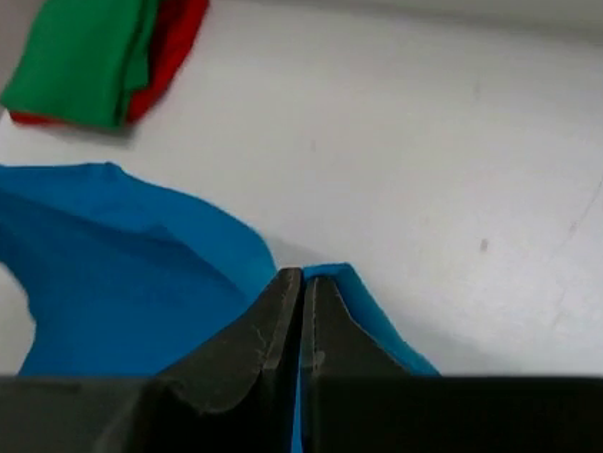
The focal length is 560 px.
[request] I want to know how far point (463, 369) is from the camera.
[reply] About 46.2 centimetres.
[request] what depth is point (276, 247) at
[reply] About 57.7 centimetres.
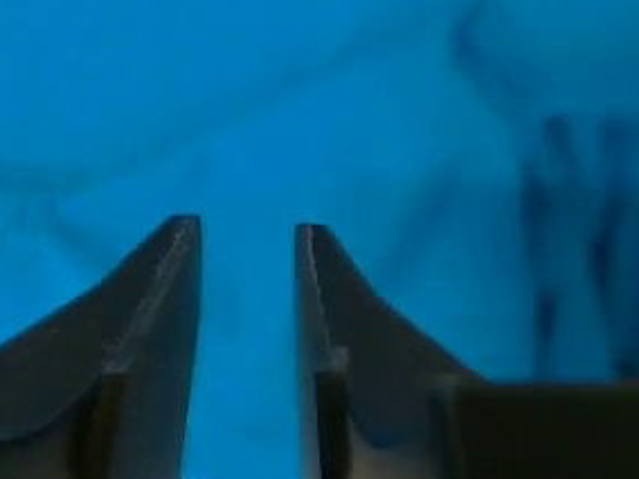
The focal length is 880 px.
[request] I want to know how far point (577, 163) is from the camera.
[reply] About 23.9 centimetres.
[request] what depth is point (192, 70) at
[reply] About 27.4 centimetres.
